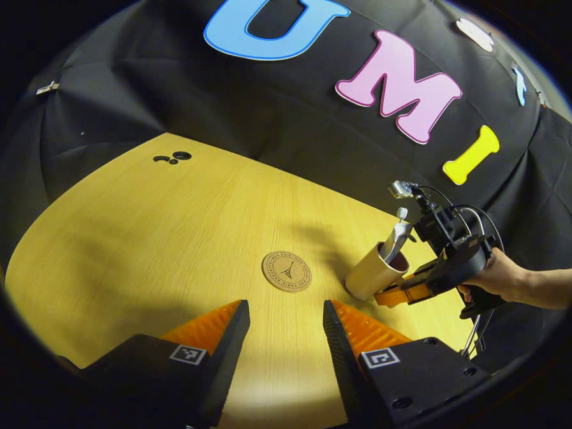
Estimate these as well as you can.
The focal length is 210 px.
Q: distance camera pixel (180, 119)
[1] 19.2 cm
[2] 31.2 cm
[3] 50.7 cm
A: 3
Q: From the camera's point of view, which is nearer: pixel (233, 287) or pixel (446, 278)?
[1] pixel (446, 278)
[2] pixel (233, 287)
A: 1
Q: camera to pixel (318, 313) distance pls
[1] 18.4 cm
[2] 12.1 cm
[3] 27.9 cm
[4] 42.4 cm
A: 3
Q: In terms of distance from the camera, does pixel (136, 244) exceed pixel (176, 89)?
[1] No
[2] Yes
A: 1
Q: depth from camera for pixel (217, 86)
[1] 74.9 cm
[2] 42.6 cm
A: 2
